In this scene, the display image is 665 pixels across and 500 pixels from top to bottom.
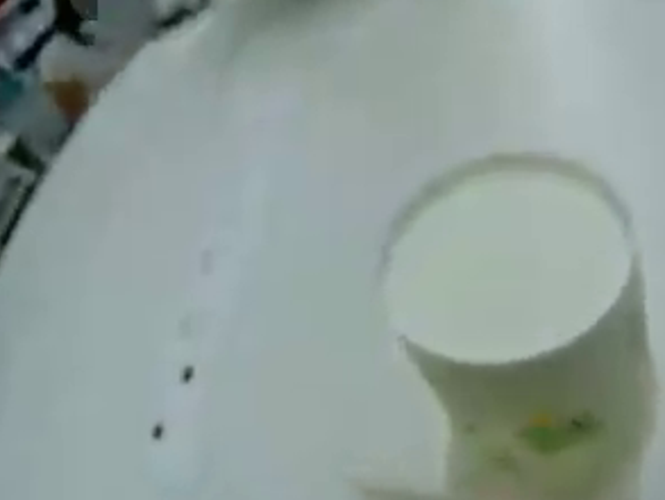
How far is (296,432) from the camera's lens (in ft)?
0.62

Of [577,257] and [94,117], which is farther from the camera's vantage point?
[94,117]

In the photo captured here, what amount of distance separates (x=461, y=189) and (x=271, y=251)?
173mm

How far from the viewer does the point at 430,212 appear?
0.355 feet

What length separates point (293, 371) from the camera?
210mm

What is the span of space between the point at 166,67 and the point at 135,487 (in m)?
0.65

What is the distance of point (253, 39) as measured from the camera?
0.55 metres

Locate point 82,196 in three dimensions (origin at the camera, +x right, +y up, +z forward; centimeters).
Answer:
(-31.4, 7.9, 54.3)

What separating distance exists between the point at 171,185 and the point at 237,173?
0.09 m

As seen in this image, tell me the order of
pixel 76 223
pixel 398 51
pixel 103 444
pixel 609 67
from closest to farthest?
pixel 609 67 → pixel 103 444 → pixel 398 51 → pixel 76 223

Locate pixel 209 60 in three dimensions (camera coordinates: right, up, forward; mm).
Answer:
(-170, 247, 584)

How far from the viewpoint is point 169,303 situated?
11.59 inches

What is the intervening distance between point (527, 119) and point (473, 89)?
50 mm

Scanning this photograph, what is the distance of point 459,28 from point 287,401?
0.29 m

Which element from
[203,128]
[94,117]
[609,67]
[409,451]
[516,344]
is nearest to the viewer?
[516,344]

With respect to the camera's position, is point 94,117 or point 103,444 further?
point 94,117

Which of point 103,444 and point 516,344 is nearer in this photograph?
point 516,344

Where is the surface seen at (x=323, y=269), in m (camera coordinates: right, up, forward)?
(-0.004, -0.009, 0.237)

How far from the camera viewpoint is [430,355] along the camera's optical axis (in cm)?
8.8

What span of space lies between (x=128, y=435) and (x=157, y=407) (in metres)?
0.03

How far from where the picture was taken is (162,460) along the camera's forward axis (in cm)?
22.3

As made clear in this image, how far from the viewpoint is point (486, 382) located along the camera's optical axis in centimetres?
8.3

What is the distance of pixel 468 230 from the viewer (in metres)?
0.10
